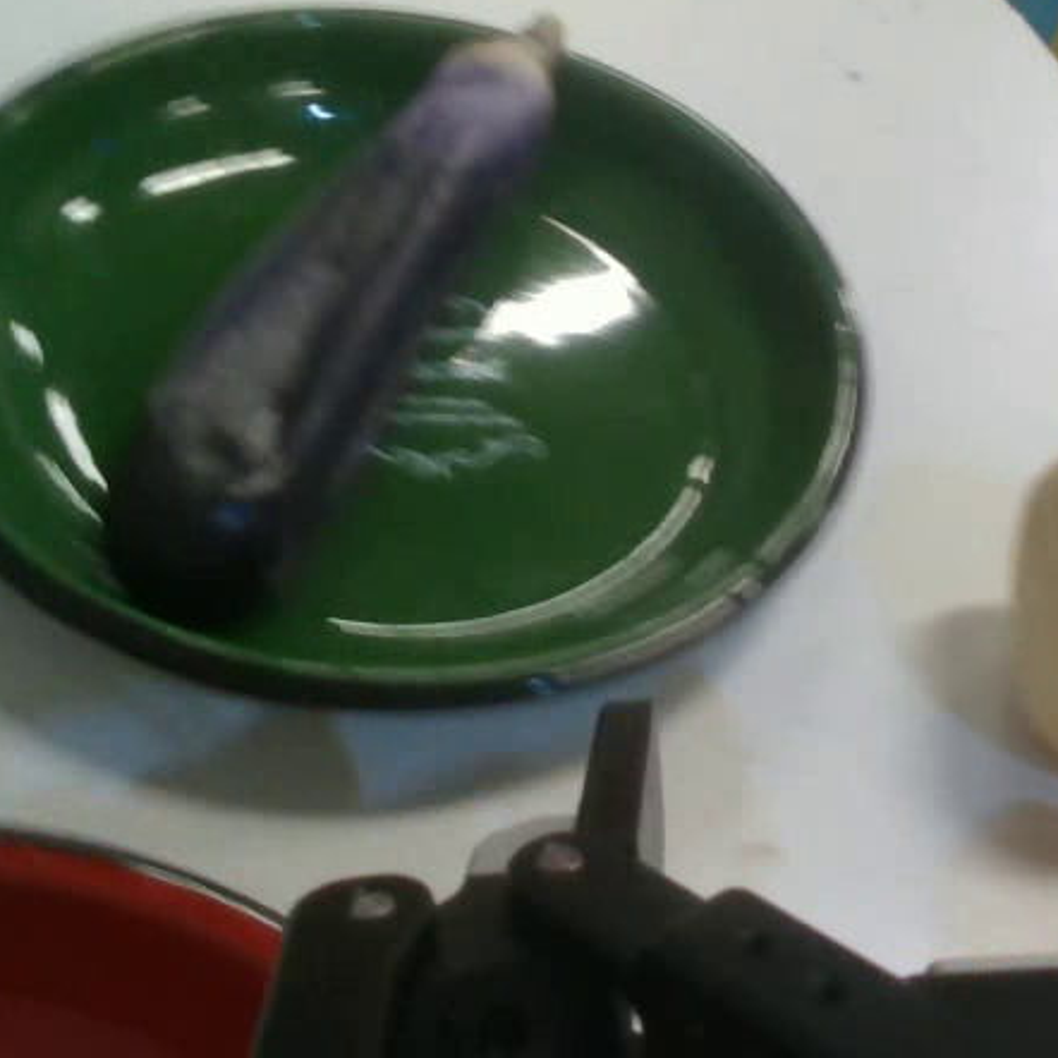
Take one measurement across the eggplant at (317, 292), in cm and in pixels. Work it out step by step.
Actual span ≈ 4.3 cm
Edges: (256, 251), (413, 356)
Span in pixels = sqrt((413 - 256)^2 + (356 - 251)^2) = 189 px
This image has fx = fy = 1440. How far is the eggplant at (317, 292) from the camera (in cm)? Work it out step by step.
Depth = focal length * actual span / span in pixels = 1440 * 4.3 / 189 = 32.8 cm
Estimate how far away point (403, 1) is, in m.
0.471
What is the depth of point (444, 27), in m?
0.413
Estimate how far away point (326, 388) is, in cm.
31.6
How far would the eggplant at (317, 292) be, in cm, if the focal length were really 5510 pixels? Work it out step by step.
Depth = focal length * actual span / span in pixels = 5510 * 4.3 / 189 = 125.4 cm
